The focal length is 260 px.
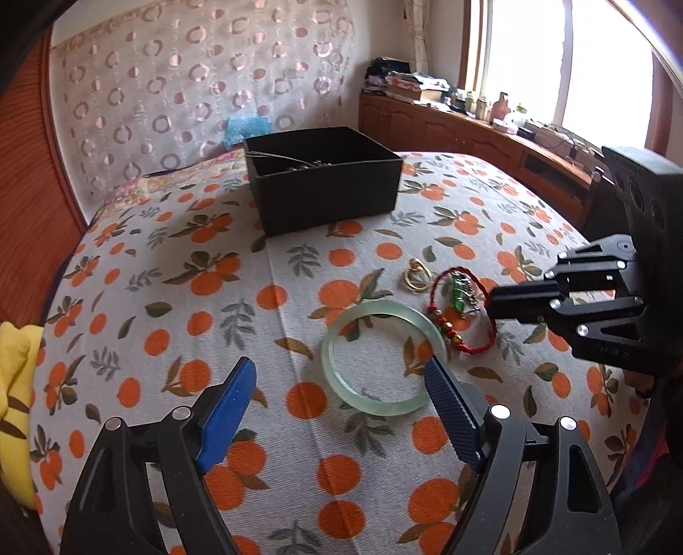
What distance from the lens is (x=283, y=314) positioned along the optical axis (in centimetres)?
16.4

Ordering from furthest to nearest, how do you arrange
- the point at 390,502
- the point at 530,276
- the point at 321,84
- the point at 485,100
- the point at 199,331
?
the point at 321,84 → the point at 485,100 → the point at 530,276 → the point at 199,331 → the point at 390,502

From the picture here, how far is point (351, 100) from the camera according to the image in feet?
5.960

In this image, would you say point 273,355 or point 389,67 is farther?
point 389,67

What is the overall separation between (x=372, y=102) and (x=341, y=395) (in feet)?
7.450

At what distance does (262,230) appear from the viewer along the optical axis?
222 millimetres

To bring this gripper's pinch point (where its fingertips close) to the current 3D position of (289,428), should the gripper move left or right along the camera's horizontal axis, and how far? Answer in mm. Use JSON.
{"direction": "left", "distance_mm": 26}

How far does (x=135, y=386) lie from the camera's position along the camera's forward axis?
4.71 inches

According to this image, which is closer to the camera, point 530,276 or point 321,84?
point 530,276

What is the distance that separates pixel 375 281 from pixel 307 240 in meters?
0.068

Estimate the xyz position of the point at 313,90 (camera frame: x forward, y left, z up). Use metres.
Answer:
(1.626, 0.219, 1.582)

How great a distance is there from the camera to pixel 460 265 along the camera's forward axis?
20.2 cm

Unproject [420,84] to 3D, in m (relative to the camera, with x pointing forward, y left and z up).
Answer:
(1.263, -0.517, 1.340)

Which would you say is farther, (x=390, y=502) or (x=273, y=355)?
(x=273, y=355)

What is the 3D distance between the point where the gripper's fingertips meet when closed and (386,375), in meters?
0.029

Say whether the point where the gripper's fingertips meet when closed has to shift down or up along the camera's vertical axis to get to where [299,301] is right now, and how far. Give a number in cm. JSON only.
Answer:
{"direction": "up", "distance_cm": 2.8}

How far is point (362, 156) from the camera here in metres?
0.265

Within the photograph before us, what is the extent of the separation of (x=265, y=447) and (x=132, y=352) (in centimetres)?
11.4

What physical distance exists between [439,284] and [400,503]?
14.9cm

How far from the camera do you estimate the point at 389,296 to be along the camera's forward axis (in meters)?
0.177

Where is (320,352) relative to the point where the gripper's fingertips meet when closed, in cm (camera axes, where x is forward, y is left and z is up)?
(1.7, 1.2, -0.1)

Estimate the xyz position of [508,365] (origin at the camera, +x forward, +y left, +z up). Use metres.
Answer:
(0.142, -0.109, -0.049)

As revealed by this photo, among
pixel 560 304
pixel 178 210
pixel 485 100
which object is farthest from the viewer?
pixel 485 100

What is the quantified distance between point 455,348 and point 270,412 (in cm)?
11.4

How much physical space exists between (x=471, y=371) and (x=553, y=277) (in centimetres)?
9.0

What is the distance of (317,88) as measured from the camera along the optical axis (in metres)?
1.621

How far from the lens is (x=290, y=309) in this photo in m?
0.166
